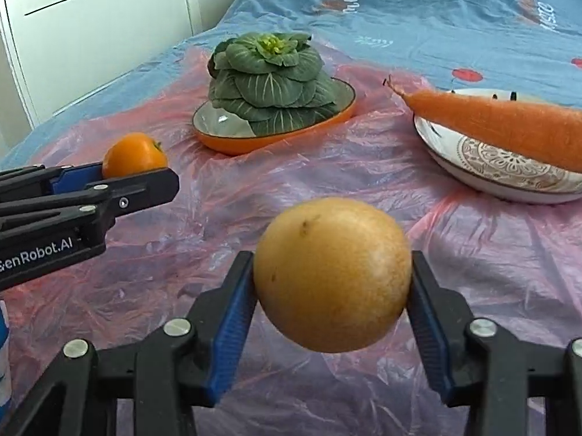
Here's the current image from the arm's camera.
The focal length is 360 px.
Operator: Determine the physical width of the yellow fruit at pixel 332,274.
1. 47 millimeters
2. 76 millimeters
3. 120 millimeters
Robot: 1
Operator: Which one's nearer, the pink plastic sheet at pixel 543,276 or the yellow fruit at pixel 332,274?
1. the yellow fruit
2. the pink plastic sheet
Robot: 1
